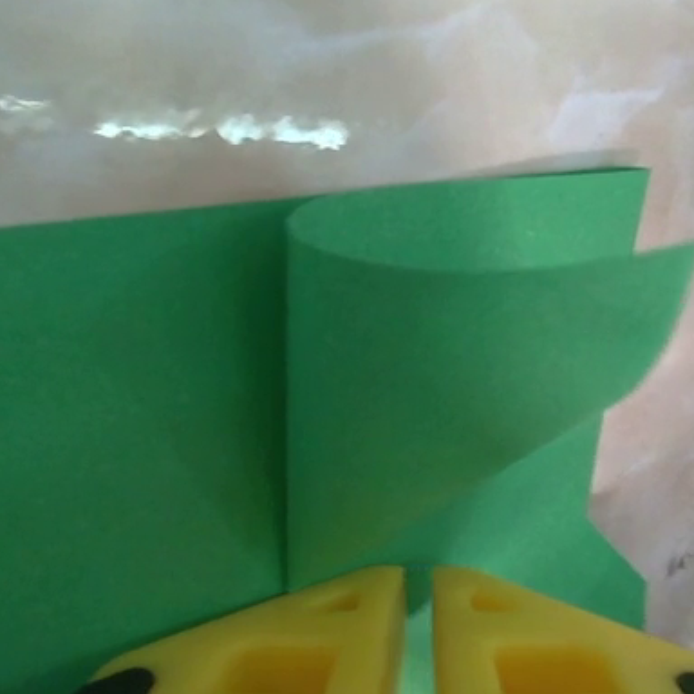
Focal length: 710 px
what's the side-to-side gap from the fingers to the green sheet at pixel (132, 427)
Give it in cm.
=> Approximately 2.5 centimeters to the left.
